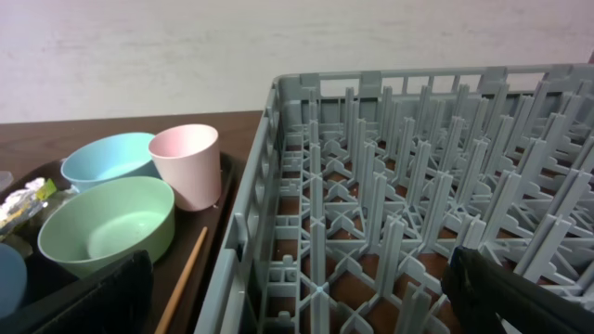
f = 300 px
- up or down, gripper frame, gripper line to the chopstick, how far
- 13.6 cm down
- How far must the end effector move forward until its tips are level with the mint bowl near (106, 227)?
- Around 19.8 cm
- Does the end effector have to travel left to line up with the chopstick? Return a boolean.
- True
- Does the TCP fall short of the pink cup after 10 cm along its heading? Return a boolean.
- True
